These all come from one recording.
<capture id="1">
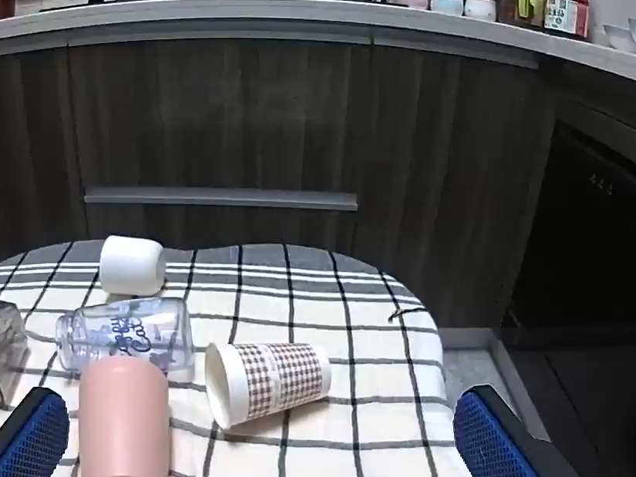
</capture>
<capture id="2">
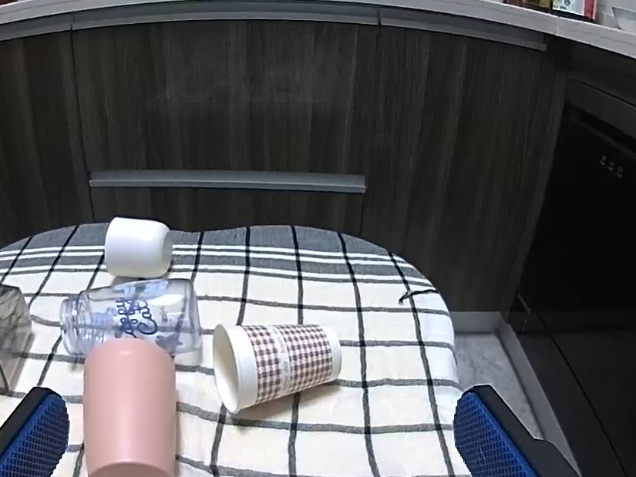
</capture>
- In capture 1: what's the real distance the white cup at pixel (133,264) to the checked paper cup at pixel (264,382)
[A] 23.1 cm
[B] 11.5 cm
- [A]
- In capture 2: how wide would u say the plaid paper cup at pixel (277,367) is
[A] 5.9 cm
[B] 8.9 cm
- [A]
